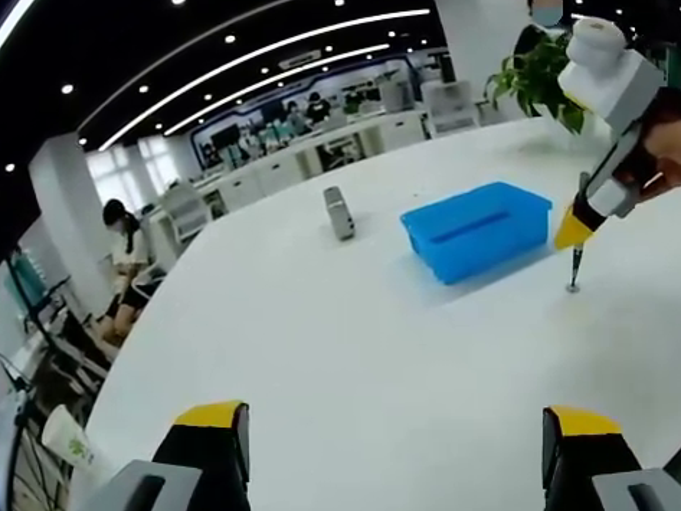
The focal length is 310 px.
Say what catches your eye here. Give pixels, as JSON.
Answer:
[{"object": "tweezers", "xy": [572, 267]}]

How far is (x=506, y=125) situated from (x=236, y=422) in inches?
50.15

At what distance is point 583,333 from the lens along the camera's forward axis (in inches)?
7.55

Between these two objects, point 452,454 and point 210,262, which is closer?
point 452,454

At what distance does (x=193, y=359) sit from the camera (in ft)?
1.232

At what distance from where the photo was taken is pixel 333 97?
4818 mm

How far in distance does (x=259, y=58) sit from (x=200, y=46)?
126.7cm

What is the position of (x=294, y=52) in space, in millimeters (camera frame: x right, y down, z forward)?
(-963, -3462, 4369)

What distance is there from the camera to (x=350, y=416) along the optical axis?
22.5 centimetres

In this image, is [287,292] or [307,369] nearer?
[307,369]

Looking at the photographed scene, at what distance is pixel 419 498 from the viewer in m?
0.145

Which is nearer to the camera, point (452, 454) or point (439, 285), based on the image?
point (452, 454)

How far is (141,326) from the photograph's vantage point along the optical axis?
54.4 centimetres

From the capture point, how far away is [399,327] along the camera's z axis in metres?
0.296

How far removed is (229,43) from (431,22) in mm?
3361

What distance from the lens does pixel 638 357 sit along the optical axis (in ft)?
0.466

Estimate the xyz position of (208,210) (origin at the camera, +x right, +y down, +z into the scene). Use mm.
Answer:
(-1305, -427, 2746)

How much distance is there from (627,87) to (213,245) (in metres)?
0.899
